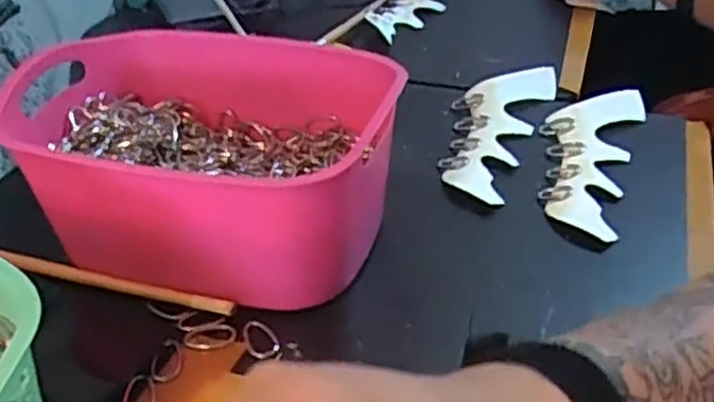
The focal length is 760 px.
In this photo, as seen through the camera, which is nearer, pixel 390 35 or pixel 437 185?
pixel 437 185

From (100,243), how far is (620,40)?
0.695 metres

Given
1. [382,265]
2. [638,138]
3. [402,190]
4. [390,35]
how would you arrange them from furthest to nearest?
[390,35], [638,138], [402,190], [382,265]

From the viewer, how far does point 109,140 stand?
594 mm

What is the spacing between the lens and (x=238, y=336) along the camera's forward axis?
51.2cm

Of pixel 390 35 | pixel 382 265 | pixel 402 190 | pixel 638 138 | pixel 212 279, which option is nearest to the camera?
pixel 212 279

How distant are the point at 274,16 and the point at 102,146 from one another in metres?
0.508

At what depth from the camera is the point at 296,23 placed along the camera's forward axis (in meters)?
1.051

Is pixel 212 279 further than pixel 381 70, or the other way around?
pixel 381 70

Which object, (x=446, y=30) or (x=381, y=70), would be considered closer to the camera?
(x=381, y=70)

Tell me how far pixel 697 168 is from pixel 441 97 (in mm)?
271

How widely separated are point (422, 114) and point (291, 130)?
0.171 m

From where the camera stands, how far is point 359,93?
597 mm

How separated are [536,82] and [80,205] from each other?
48.4 centimetres

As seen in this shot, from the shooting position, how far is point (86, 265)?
56.2 cm

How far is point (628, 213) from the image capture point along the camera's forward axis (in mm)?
612

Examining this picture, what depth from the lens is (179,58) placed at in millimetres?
647

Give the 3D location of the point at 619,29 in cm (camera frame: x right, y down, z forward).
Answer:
(33.4, -21.9, 95.9)

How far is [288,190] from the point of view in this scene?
1.444ft

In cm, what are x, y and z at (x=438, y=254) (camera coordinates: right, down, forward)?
(6.3, 4.1, 58.5)

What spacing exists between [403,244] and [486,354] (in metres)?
0.312

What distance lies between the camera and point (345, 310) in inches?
21.91

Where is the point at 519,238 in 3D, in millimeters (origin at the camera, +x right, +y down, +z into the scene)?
(127, 29, 592)
